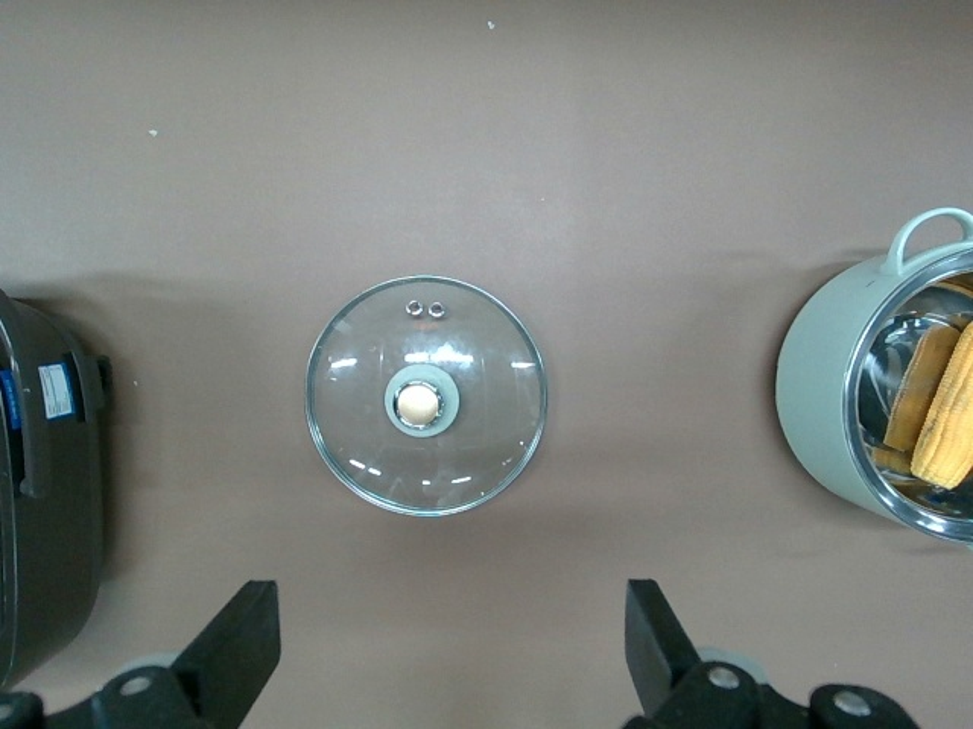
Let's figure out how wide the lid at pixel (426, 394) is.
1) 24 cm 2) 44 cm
1)
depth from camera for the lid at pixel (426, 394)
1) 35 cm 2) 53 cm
2)
